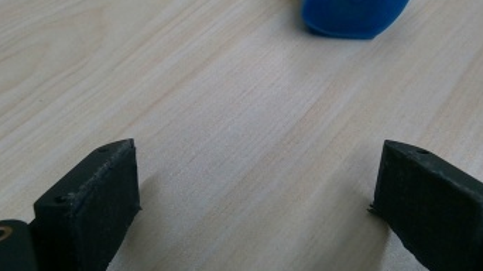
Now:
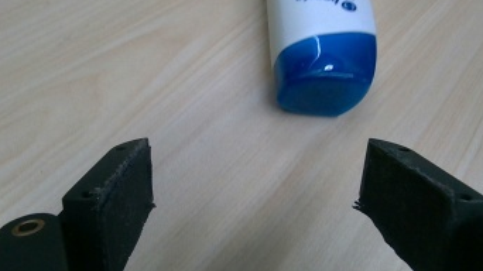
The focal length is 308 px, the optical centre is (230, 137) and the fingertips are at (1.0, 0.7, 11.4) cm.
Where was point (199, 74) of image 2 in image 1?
[213, 2]
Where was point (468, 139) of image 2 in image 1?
out of view
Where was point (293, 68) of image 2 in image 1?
out of view
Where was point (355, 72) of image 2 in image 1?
out of view
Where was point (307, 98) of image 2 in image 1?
[337, 10]
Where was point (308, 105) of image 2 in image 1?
[339, 21]
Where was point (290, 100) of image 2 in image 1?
[317, 15]
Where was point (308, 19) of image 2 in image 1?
out of view
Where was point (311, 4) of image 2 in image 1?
out of view
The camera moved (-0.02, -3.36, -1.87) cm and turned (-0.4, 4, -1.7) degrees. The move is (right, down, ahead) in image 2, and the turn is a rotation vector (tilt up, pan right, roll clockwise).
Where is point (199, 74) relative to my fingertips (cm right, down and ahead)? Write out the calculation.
Same point in image 1: (213, 2)
Lens distortion: small
With the camera's turn undone = (213, 2) rotated by (0.4, -4, 1.7) degrees = (195, -2)
Parallax in y = -2 - 74 = -76 px
Pixels from centre = -2 - 137 = -139 px
Depth = (focal length * move down - pixels from centre * move ahead) / parallax = (308 * (-3.36) - (-139) * (-1.87)) / (-76) = (-1034.88 - 259.93) / (-76) = -1294.81 / (-76) = 17.0 cm
Right of the camera = (x - centre x) * depth / focal length = (199 - 230) * 17.0 / 308 = -1.7 cm
Down from the camera = (y - centre y) * depth / focal length = (74 - 137) * 17.0 / 308 = -3.5 cm
From the fingertips = (right, down, depth) - fingertips = (-1.7, -3.5, 17.0) - (1.0, 0.7, 11.4) = (-2.7, -4.2, 5.6) cm
Between the fingers? no
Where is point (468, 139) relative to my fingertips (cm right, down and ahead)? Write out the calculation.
Same point in image 1: out of view, so can't triangulate
Depth ≈ 16.4 cm
Right of the camera = (x - centre x) * depth / focal length = (468 - 230) * 16.4 / 308 = 12.7 cm
Down from the camera = (y - centre y) * depth / focal length = (139 - 137) * 16.4 / 308 = 0.1 cm
From the fingertips = (right, down, depth) - fingertips = (12.7, 0.1, 16.4) - (1.0, 0.7, 11.4) = (11.7, -0.6, 5.0) cm
Between the fingers? no
